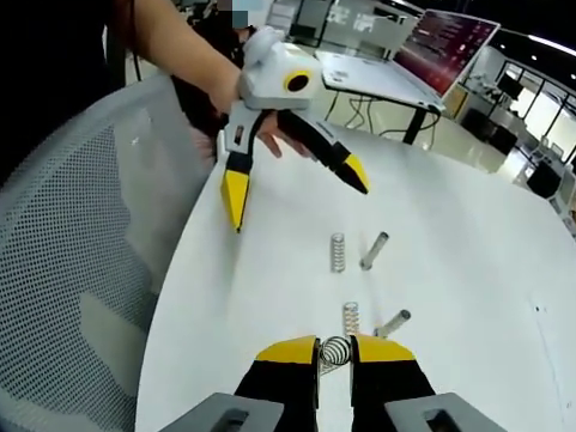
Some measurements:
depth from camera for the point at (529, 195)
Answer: 62.2 cm.
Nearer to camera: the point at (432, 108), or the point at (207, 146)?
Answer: The point at (432, 108).
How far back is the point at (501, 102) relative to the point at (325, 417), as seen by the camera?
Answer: 297.5 cm.
